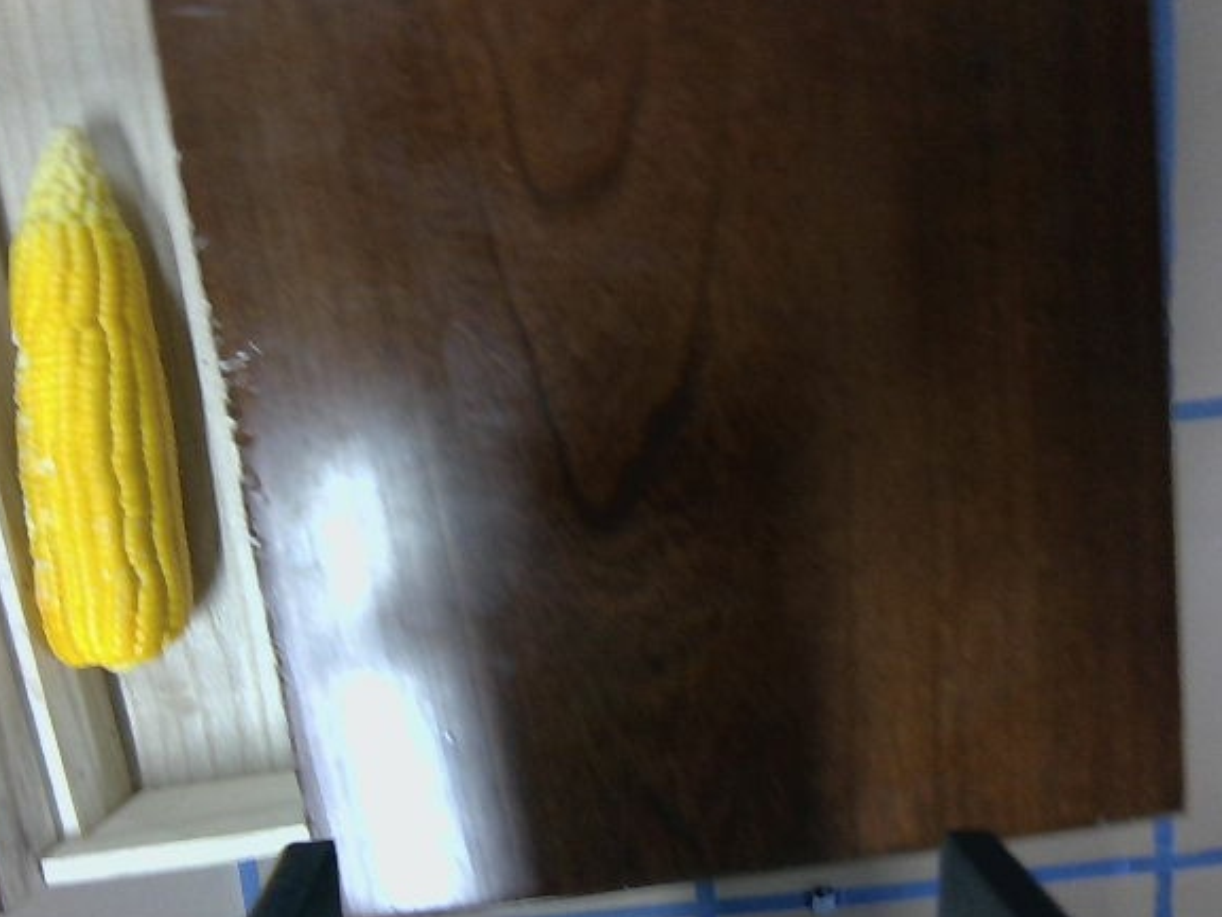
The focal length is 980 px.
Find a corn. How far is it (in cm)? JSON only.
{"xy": [94, 417], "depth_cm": 31.8}
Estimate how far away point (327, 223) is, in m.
0.267
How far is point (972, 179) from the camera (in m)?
0.264
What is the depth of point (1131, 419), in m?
0.272
